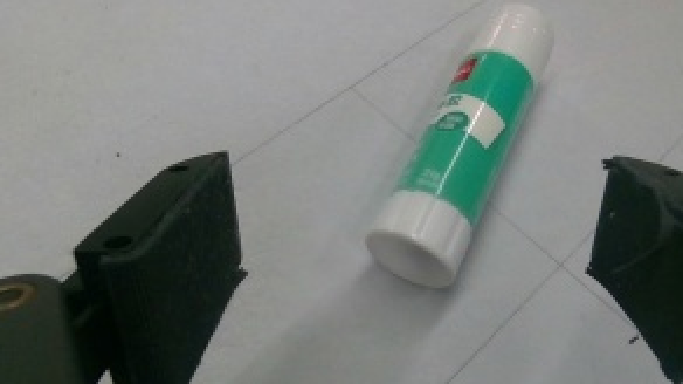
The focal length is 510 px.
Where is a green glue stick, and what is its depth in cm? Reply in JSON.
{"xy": [419, 235], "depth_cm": 12.4}
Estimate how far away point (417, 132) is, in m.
0.17
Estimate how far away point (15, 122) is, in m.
0.16
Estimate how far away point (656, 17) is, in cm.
20.0
